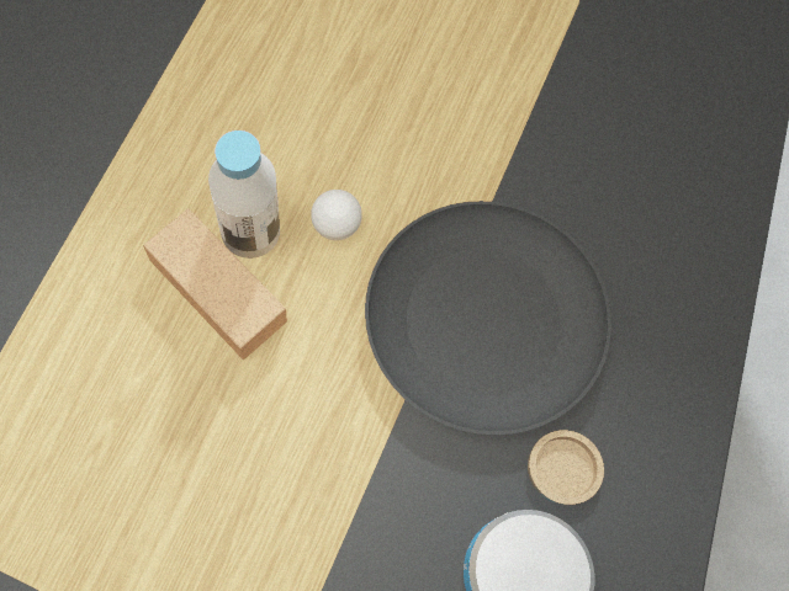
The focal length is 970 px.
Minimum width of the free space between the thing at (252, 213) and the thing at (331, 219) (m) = 0.025
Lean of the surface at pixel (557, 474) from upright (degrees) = 90
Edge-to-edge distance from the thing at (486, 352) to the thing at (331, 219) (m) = 0.027
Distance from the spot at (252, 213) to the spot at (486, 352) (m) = 0.209
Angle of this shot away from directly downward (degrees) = 19
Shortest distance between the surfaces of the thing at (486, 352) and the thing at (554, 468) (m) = 0.011
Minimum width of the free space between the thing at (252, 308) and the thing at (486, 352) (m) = 0.059
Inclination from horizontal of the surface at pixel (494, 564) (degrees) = 0
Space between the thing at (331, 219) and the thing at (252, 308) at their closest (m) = 0.064
